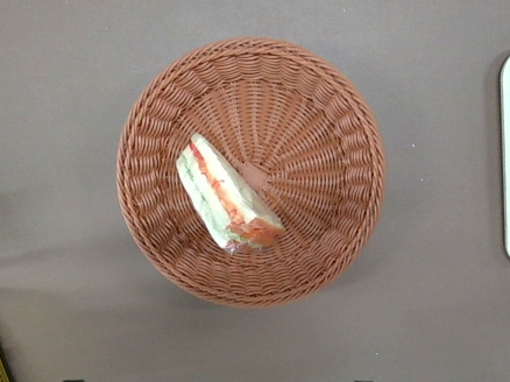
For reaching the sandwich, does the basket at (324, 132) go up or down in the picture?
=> Down
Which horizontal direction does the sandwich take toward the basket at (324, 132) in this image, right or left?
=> Right
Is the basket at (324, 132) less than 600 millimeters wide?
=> Yes
